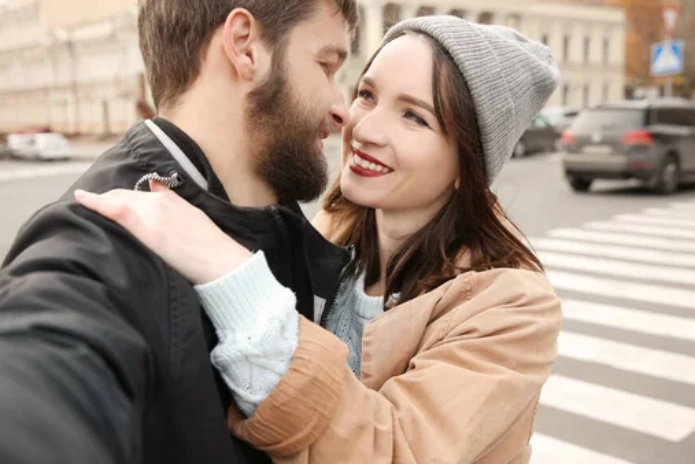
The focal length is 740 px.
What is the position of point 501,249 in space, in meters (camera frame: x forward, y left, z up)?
(1.75, -0.36, -0.04)

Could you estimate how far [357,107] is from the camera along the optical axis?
196 centimetres

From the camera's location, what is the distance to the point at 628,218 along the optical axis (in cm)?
1047

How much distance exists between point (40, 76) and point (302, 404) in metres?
44.5

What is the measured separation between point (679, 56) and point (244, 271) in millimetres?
18845

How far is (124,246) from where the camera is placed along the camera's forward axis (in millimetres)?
1003

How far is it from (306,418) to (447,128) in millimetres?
905

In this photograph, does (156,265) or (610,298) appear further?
(610,298)

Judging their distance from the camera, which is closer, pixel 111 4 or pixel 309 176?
pixel 309 176

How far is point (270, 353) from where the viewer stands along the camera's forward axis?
3.64 ft

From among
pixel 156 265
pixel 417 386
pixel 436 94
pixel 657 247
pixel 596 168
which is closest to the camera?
pixel 156 265

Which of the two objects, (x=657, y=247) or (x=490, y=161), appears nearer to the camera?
(x=490, y=161)

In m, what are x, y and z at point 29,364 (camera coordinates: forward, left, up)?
(0.69, 0.29, -0.12)

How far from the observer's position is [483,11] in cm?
5431

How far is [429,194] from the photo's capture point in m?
1.88

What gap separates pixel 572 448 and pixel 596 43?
60.7m

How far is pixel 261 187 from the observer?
55.4 inches

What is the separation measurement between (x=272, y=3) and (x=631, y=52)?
6788cm

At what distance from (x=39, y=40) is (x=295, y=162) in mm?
36202

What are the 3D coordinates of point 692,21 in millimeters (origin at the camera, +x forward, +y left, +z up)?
(49080, -22917, 13958)

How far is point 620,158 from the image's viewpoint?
11977 millimetres

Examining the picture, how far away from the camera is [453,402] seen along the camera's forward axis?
1306 mm

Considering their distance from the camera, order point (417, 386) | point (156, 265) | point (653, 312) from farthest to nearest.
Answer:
1. point (653, 312)
2. point (417, 386)
3. point (156, 265)
